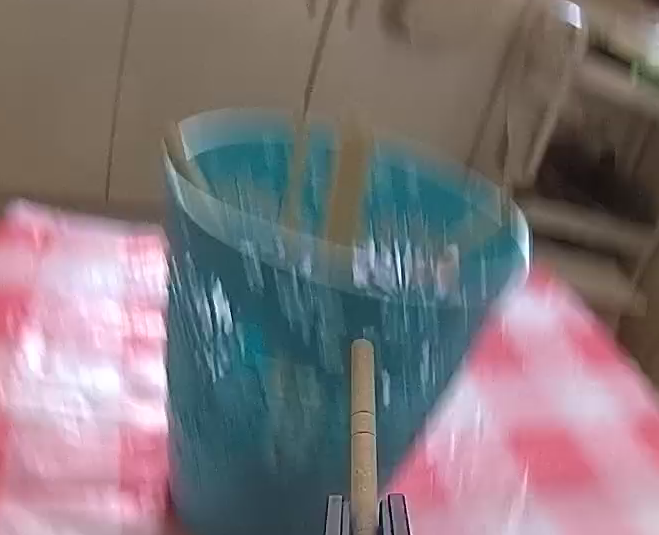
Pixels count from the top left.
closer to viewer the spot at pixel <295, 392> vs the spot at pixel <540, 204>:
the spot at pixel <295, 392>
the spot at pixel <475, 101> depth value:
123.4 centimeters
camera range to the spot at pixel <51, 370>:
31.5 centimeters
nearest to cam (the spot at pixel <88, 244>|the spot at pixel <489, 260>):
the spot at pixel <489, 260>
straight-line distance the spot at pixel <489, 260> to the spot at pixel <51, 370>:
24.1 centimeters
the spot at pixel <439, 58> depth:
118.2 centimeters
distance between the spot at pixel <88, 244> and the spot at pixel <540, 204>:
86.6 centimeters
